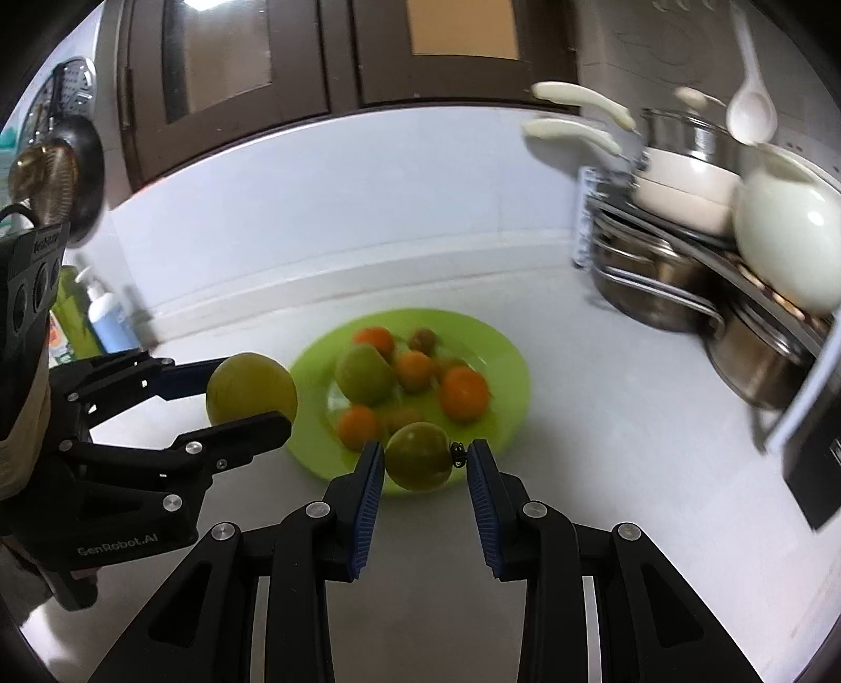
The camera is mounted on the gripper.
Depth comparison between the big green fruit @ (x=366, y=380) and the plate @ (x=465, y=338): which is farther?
The plate.
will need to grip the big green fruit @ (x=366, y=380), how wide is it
About 4.4 centimetres.
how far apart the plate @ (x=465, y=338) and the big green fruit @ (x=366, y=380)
About 11.7 centimetres.
